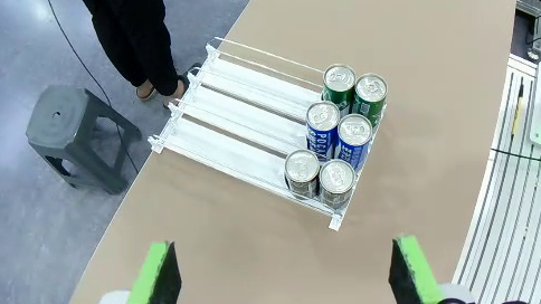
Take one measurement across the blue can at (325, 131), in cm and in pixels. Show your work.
Real size ≈ 4.3 cm
Edges: (307, 131), (337, 131)
Apparent size = 337 - 307 = 30 px
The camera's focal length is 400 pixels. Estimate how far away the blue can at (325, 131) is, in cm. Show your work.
Depth = focal length × real size / apparent size = 400 × 4.3 / 30 = 57.3 cm
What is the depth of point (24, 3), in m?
2.247
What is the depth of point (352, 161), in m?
0.631
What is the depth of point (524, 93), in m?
0.906
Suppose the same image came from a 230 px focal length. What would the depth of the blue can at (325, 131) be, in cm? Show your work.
Depth = focal length × real size / apparent size = 230 × 4.3 / 30 = 33.0 cm
